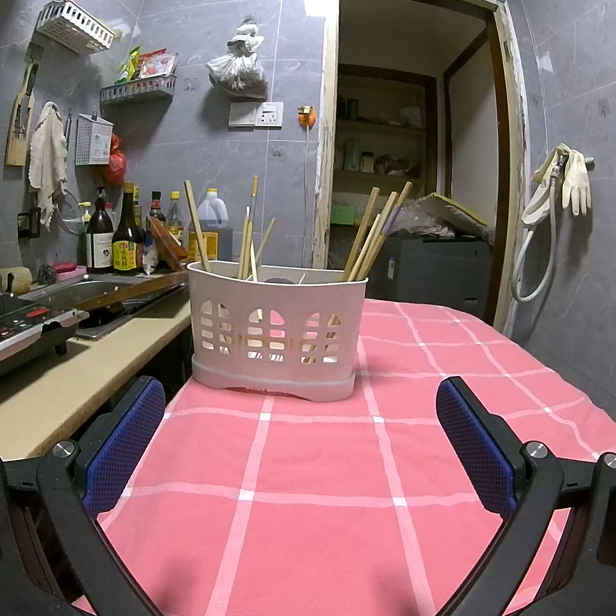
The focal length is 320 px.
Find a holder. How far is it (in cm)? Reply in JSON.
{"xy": [277, 338], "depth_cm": 31.1}
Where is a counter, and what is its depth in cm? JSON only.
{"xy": [32, 406], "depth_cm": 22.2}
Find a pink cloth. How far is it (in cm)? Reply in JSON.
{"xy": [322, 485], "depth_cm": 20.1}
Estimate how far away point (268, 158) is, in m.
0.95
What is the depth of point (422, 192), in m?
2.15
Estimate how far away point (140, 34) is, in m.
0.85
